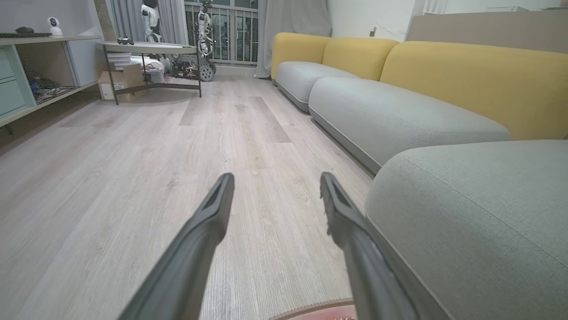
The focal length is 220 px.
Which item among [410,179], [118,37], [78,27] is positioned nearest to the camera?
[410,179]

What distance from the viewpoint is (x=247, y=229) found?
0.741m

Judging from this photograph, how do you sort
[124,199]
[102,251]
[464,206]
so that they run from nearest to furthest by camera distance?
[464,206], [102,251], [124,199]

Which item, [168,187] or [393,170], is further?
[168,187]

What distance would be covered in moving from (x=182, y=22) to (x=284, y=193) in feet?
10.601

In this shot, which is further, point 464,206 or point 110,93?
point 110,93

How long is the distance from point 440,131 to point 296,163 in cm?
64.6

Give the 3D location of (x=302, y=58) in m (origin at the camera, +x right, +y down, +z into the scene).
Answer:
(0.255, -1.200, 2.757)

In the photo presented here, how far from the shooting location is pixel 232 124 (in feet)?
5.202

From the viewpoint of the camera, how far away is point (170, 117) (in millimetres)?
1617

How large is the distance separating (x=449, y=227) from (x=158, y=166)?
1.121 meters

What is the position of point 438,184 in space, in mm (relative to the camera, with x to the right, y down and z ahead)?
(346, 70, 476)

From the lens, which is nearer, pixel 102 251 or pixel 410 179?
pixel 410 179

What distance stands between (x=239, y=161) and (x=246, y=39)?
3044mm

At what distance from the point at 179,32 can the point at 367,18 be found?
8.252 feet

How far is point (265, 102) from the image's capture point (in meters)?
2.186

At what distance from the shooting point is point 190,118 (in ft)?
5.310

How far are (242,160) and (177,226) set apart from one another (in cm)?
49.1

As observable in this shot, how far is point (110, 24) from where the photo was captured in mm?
2074

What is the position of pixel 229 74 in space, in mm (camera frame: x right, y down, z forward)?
(-850, -1246, 3448)

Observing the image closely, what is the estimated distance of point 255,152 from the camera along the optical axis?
1.233 metres

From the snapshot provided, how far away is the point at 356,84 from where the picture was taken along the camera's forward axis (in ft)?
4.653

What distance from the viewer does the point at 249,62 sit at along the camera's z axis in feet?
11.980
